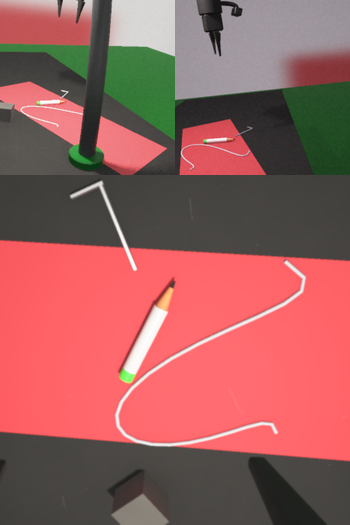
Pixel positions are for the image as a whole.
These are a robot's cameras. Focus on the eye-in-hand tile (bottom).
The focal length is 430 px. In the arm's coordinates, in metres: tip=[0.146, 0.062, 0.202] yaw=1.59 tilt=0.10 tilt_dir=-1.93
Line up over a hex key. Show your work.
Hex key: at (112, 216)
Going straight down, the gripper lands at: (152, 293)
Gap right in the image ~ -0.038 m
Gap up in the image ~ 0.072 m
Image right, in the arm's axes = (cos(yaw), sin(yaw)) = (cos(1.59), sin(1.59)) = (-0.019, 1.000)
Image up, in the arm's axes = (-sin(yaw), cos(yaw)) = (-1.000, -0.019)
Move = gap right * image right + gap up * image up = -0.038 * (-0.019, 1.000) + 0.072 * (-1.000, -0.019) = (-0.071, -0.039) m
New position = tip + move = (0.146, 0.062) + (-0.071, -0.039) = (0.075, 0.023) m
Length of the move = sqrt((-0.071)**2 + (-0.039)**2) = 0.081 m
Lined up before the move (within 0.02 m)? 0.081 >= 0.02, so no
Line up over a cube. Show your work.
Cube: at (140, 502)
Going straight down, the gripper lands at: (152, 293)
Gap right in the image ~ -0.008 m
Gap up in the image ~ -0.212 m
Image right, in the arm's axes = (cos(yaw), sin(yaw)) = (cos(1.59), sin(1.59)) = (-0.019, 1.000)
Image up, in the arm's axes = (-sin(yaw), cos(yaw)) = (-1.000, -0.019)
Move = gap right * image right + gap up * image up = -0.008 * (-0.019, 1.000) + (-0.212) * (-1.000, -0.019) = (0.212, -0.004) m
New position = tip + move = (0.146, 0.062) + (0.212, -0.004) = (0.358, 0.058) m
Length of the move = sqrt(0.212**2 + (-0.004)**2) = 0.212 m
Lined up before the move (within 0.02 m)? 0.212 >= 0.02, so no
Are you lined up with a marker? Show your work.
Marker: at (146, 336)
Going straight down, the gripper lands at: (152, 293)
Gap right in the image ~ -0.005 m
Gap up in the image ~ -0.040 m
Image right, in the arm's axes = (cos(yaw), sin(yaw)) = (cos(1.59), sin(1.59)) = (-0.019, 1.000)
Image up, in the arm's axes = (-sin(yaw), cos(yaw)) = (-1.000, -0.019)
Move = gap right * image right + gap up * image up = -0.005 * (-0.019, 1.000) + (-0.040) * (-1.000, -0.019) = (0.040, -0.004) m
New position = tip + move = (0.146, 0.062) + (0.040, -0.004) = (0.186, 0.058) m
Length of the move = sqrt(0.040**2 + (-0.004)**2) = 0.040 m
Lined up (within 0.02 m)? 0.040 >= 0.02, so no
